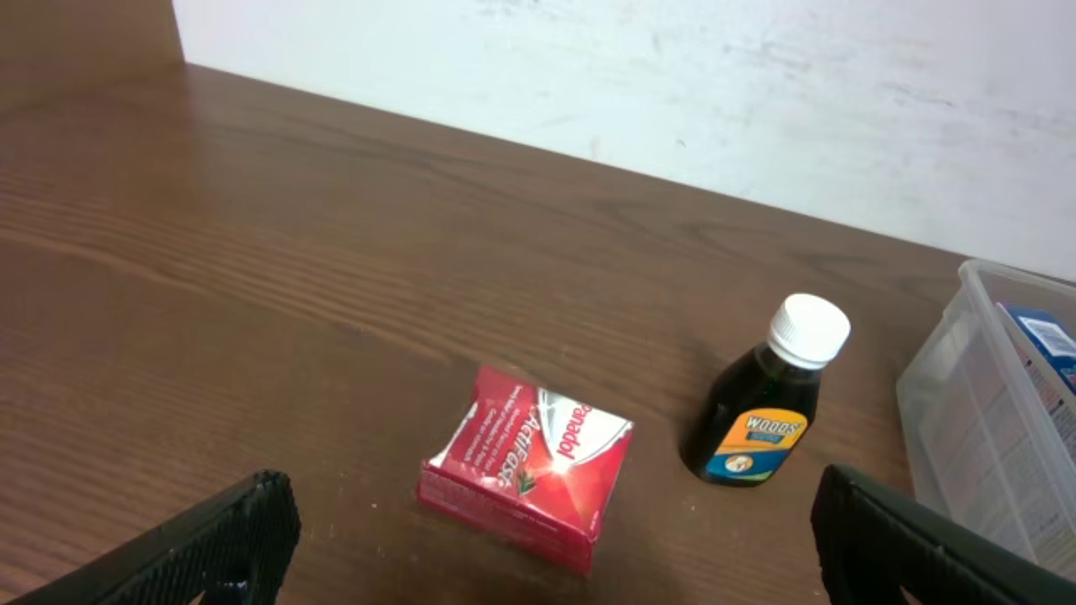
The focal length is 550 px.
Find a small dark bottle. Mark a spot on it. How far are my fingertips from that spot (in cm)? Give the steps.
Where the fingertips would meet: at (536, 496), depth ≈ 9.5 cm
Small dark bottle: at (757, 419), depth ≈ 26.2 cm
Forward = object depth - fingertip depth = 26.2 - 9.5 = 16.7 cm
Right of the fingertips ≈ 10.5 cm
Down from the fingertips ≈ 2.2 cm
Total distance = √(forward² + right² + down²) = √(16.7² + 10.5² + 2.2²) = 19.8 cm
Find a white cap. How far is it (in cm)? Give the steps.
Location: (809, 326)
Edges: (778, 313), (838, 349)
Size in pixels = √((838 - 778)² + (349 - 313)²) = 70 px
Real size ≈ 3.0 cm
Depth = focal length × real size / size in pixels = 550 × 3.0 / 70 = 23.6 cm
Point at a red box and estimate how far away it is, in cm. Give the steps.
Location: (522, 476)
Edges: (456, 433), (608, 498)
Size in pixels = √((608 - 456)² + (498 - 433)²) = 165 px
Real size ≈ 7.4 cm
Depth = focal length × real size / size in pixels = 550 × 7.4 / 165 = 24.7 cm
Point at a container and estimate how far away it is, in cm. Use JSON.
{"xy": [992, 464], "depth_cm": 26.1}
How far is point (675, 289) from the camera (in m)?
0.438
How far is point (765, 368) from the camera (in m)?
0.251
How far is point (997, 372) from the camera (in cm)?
27.4
